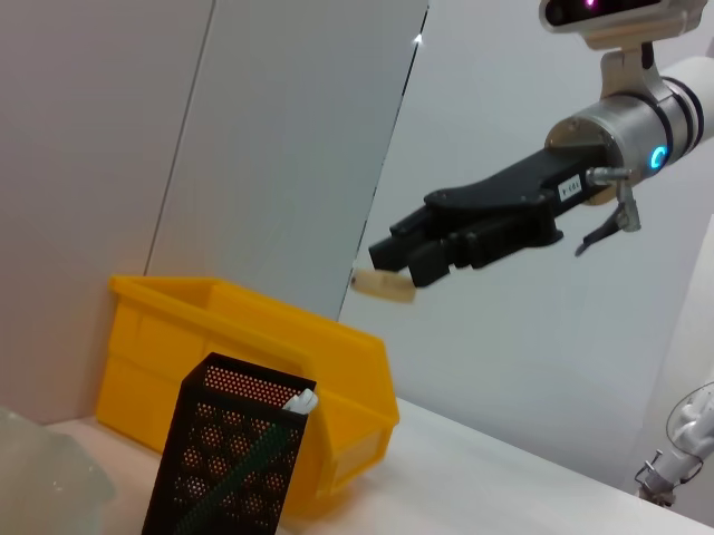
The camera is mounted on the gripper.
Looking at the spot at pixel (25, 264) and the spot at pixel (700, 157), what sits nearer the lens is the spot at pixel (25, 264).
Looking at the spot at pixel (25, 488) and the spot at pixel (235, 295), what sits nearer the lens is the spot at pixel (25, 488).
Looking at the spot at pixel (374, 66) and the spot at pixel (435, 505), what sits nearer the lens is the spot at pixel (435, 505).
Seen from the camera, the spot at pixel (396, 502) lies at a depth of 0.571 m.
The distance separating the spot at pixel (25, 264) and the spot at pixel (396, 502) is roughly 0.342 m.
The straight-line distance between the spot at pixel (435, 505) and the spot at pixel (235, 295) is 0.258 m.
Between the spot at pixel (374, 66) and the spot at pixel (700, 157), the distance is 0.390 m.
